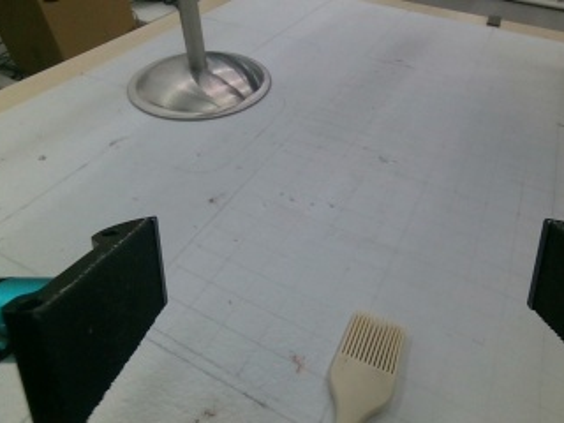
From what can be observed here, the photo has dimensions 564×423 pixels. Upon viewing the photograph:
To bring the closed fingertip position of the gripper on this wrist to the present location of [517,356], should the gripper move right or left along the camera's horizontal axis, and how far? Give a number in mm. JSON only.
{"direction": "right", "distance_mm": 112}

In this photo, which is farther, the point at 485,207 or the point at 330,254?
the point at 485,207

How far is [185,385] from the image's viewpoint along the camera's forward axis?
19.6cm

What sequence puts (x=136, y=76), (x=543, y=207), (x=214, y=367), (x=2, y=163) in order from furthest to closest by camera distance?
(x=136, y=76) → (x=2, y=163) → (x=543, y=207) → (x=214, y=367)

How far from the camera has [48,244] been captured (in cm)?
26.3

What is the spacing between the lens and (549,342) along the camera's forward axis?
0.205 metres

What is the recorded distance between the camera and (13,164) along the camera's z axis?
321 mm

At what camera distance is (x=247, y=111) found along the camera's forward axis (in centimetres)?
37.5

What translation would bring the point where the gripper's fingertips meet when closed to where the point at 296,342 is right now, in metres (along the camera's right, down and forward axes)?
(-0.009, 0.065, 0.098)

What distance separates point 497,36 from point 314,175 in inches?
16.26

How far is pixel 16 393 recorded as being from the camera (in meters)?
0.196

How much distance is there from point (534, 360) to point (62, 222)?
0.309 m

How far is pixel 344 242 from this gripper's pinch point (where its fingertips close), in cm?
14.9

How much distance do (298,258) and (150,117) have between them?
21.6 cm

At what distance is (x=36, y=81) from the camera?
45.1cm

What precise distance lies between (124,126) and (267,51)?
20.5cm

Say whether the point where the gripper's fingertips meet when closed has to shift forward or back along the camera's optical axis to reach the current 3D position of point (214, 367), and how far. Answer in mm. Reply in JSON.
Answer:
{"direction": "forward", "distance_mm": 89}

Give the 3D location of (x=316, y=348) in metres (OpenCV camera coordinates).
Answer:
(0.019, 0.074, 0.208)

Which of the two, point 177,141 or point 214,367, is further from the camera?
point 177,141

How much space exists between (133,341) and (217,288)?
0.159m

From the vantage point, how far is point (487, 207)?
281 mm

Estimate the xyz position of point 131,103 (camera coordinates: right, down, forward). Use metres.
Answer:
(-0.147, -0.107, 0.386)

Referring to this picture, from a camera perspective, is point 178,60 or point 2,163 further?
point 178,60

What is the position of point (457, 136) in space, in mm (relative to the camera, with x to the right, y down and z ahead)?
(164, -70, 346)

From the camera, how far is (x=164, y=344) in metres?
0.211

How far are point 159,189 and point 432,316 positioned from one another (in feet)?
0.700

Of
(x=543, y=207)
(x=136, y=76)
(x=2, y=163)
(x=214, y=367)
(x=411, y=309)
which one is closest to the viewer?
(x=214, y=367)
